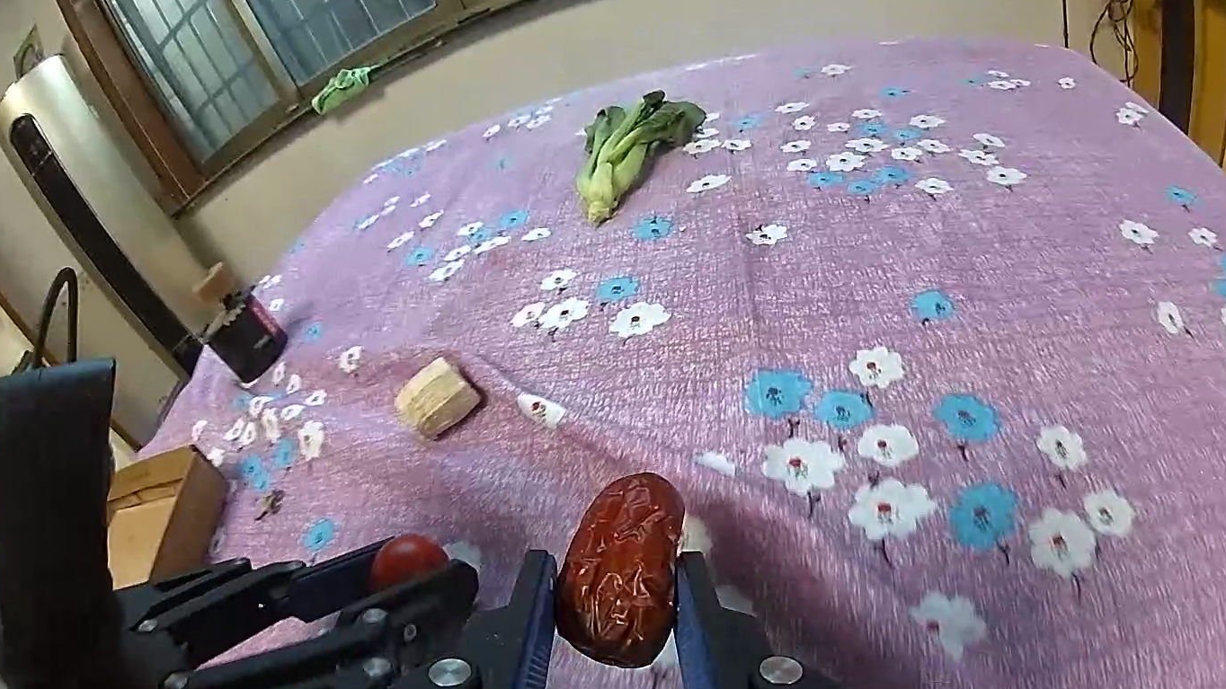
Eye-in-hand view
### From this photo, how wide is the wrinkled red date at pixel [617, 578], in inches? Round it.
That'd be about 1 in.

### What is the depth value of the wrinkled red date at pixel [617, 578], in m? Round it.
Roughly 0.11 m.

